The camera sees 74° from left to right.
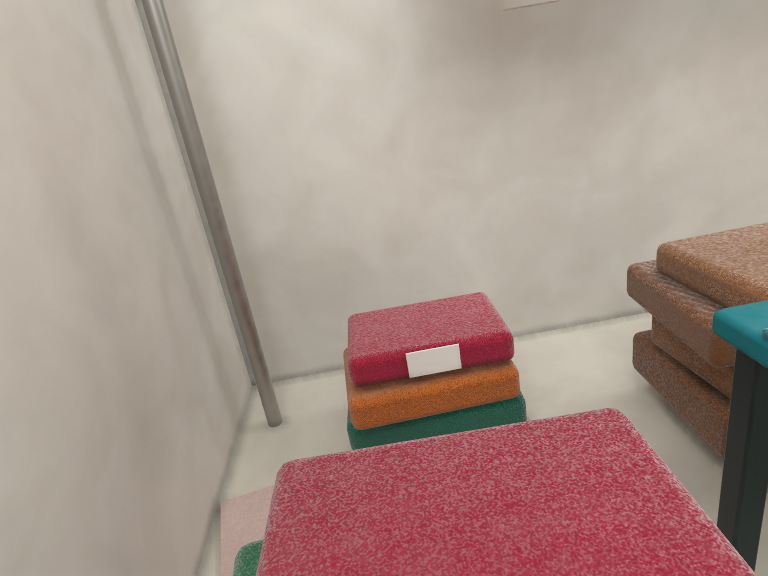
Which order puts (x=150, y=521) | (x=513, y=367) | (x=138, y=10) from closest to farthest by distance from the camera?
(x=150, y=521) → (x=513, y=367) → (x=138, y=10)

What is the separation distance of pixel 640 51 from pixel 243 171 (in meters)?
1.631

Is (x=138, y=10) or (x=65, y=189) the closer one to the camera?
(x=65, y=189)

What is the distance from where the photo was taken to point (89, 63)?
1.376 m

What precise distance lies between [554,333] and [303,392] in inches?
46.74

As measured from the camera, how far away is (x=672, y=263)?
154.4cm

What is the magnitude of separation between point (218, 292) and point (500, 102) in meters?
1.385

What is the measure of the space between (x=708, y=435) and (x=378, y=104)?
157.3 cm

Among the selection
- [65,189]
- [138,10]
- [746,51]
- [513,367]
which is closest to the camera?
[65,189]

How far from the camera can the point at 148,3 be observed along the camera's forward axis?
1495 mm

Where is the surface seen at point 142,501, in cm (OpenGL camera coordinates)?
(-58.6, -51.8, -123.9)

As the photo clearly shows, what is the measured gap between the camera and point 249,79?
1.918 metres

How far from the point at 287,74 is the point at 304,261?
2.433 feet

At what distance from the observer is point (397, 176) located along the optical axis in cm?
209.6

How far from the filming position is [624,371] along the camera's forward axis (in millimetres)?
2028

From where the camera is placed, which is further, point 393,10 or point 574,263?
point 574,263

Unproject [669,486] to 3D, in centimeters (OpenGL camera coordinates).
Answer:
(39.7, -27.6, -71.0)

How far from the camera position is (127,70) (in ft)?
5.316

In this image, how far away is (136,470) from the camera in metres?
1.237

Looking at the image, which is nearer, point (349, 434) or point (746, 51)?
point (349, 434)

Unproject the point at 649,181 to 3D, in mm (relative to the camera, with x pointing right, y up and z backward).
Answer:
(1141, 457, -2194)

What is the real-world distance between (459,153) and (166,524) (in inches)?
64.56

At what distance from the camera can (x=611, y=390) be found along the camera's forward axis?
1931mm
